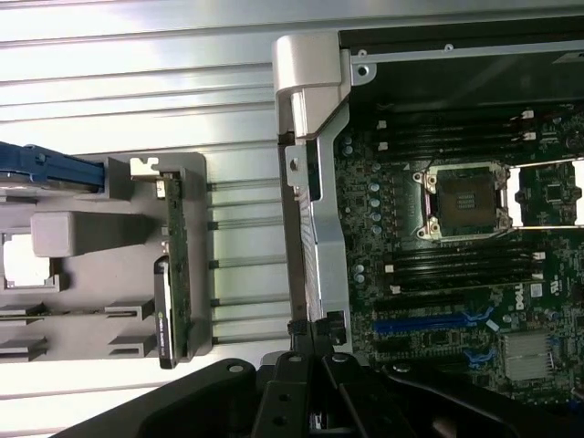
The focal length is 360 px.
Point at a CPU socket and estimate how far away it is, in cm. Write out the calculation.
Position in the image: (463, 195)
Endpoints: (422, 204), (507, 198)
Span in pixels = √((507 - 422)² + (204 - 198)²) = 85 px
True span ≈ 8.4 cm
Distance from the camera = focal length × true span / span in pixels = 360 × 8.4 / 85 = 35.6 cm
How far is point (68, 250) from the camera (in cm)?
22.0
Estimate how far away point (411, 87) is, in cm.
26.2
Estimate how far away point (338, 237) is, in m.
0.203
